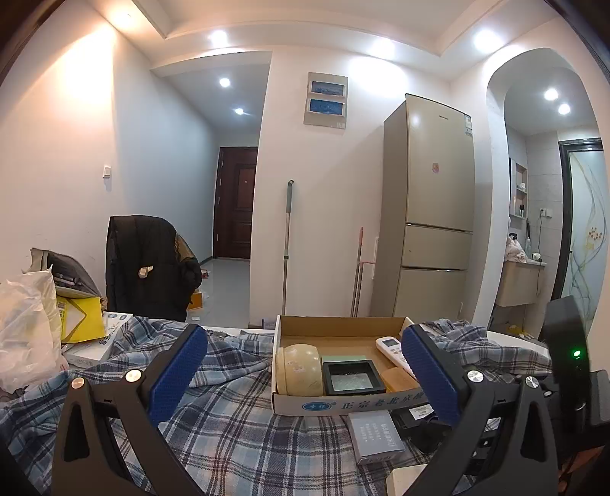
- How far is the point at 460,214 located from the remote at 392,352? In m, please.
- That's roughly 1.28 m.
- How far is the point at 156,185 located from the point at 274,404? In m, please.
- That's roughly 2.72 m.
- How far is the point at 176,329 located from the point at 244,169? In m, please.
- That's roughly 4.25 m.
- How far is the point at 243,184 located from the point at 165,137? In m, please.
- That's roughly 2.08 m.
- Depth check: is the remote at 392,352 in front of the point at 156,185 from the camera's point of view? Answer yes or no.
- yes
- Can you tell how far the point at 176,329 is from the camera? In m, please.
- The camera is 0.35 m from the point at 176,329.
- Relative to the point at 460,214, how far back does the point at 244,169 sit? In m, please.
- The point at 244,169 is farther by 2.88 m.
